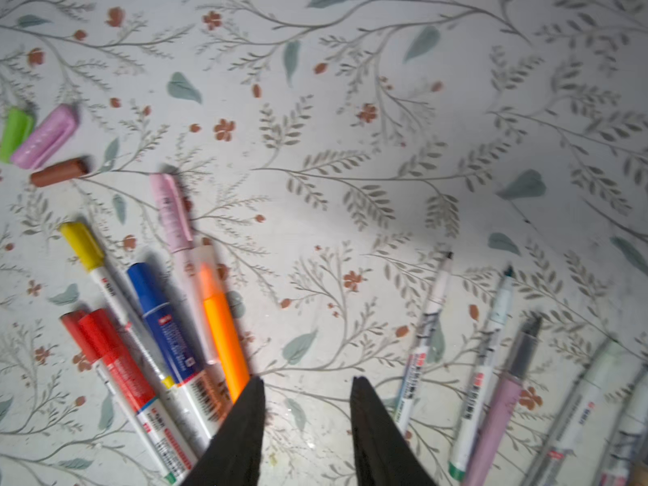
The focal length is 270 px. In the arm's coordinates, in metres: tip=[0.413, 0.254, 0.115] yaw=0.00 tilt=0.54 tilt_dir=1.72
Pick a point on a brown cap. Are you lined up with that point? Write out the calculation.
Brown cap: pixel (68, 169)
Spot straight below the gripper: (319, 322)
Error right in the image ≈ -0.190 m
Error up in the image ≈ 0.107 m
Image right, in the arm's axes = (cos(yaw), sin(yaw)) = (cos(0.00), sin(0.00)) = (1.000, 0.000)
Image up, in the arm's axes = (-sin(yaw), cos(yaw)) = (0.000, 1.000)
Move = error right * image right + error up * image up = -0.190 * (1.000, 0.000) + 0.107 * (0.000, 1.000) = (-0.190, 0.107) m
New position = tip + move = (0.413, 0.254) + (-0.190, 0.107) = (0.223, 0.361) m
Length of the move = sqrt((-0.190)^2 + 0.107^2) = 0.218 m
Lined up (within 0.02 m)? 0.218 >= 0.02, so no
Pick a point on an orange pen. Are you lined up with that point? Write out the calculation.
Orange pen: pixel (211, 292)
Spot straight below the gripper: (319, 322)
Error right in the image ≈ -0.076 m
Error up in the image ≈ 0.021 m
Image right, in the arm's axes = (cos(yaw), sin(yaw)) = (cos(0.00), sin(0.00)) = (1.000, 0.000)
Image up, in the arm's axes = (-sin(yaw), cos(yaw)) = (0.000, 1.000)
Move = error right * image right + error up * image up = -0.076 * (1.000, 0.000) + 0.021 * (0.000, 1.000) = (-0.076, 0.021) m
New position = tip + move = (0.413, 0.254) + (-0.076, 0.021) = (0.337, 0.275) m
Length of the move = sqrt((-0.076)^2 + 0.021^2) = 0.079 m
Lined up (within 0.02 m)? 0.079 >= 0.02, so no
